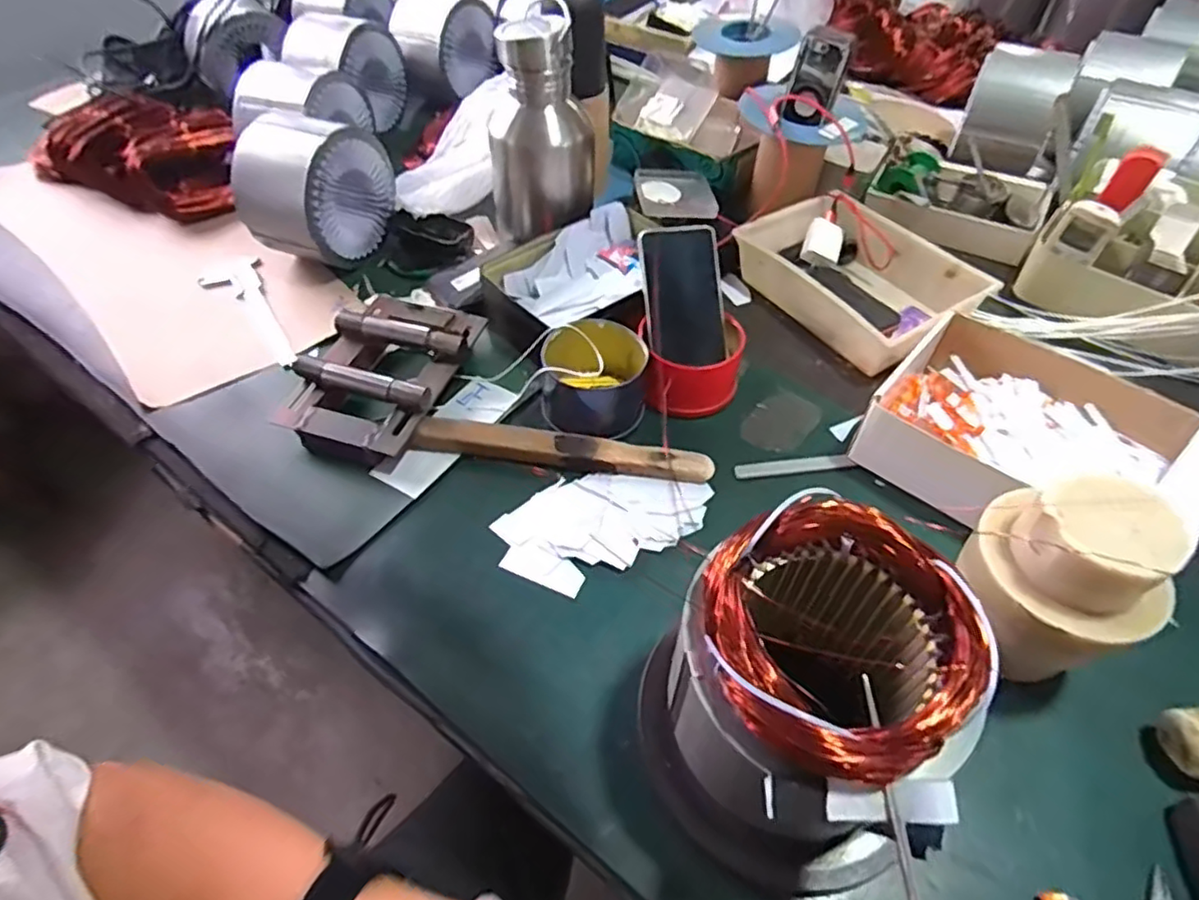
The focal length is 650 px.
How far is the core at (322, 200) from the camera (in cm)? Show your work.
Opposite edges: (231, 189), (395, 189)
Actual size across the line of sight ≈ 19.5 cm
Size in pixels = 395 - 231 = 164 px
Depth = focal length × actual size / size in pixels = 650 × 19.5 / 164 = 77.3 cm
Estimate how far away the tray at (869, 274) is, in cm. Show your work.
Opposite edges: (733, 233), (1000, 287)
Actual size across the line of sight ≈ 30.8 cm
Size in pixels = √((1000 - 733)² + (287 - 233)²) = 272 px
Depth = focal length × actual size / size in pixels = 650 × 30.8 / 272 = 73.6 cm
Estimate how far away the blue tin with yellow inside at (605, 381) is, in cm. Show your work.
Opposite edges: (594, 319), (594, 436)
Actual size across the line of sight ≈ 11.0 cm
Size in pixels = 436 - 319 = 117 px
Depth = focal length × actual size / size in pixels = 650 × 11.0 / 117 = 61.1 cm
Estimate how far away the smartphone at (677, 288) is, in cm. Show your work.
Opposite edges: (677, 226), (691, 366)
Actual size across the line of sight ≈ 13.8 cm
Size in pixels = √((691 - 677)² + (366 - 226)²) = 141 px
Depth = focal length × actual size / size in pixels = 650 × 13.8 / 141 = 63.6 cm
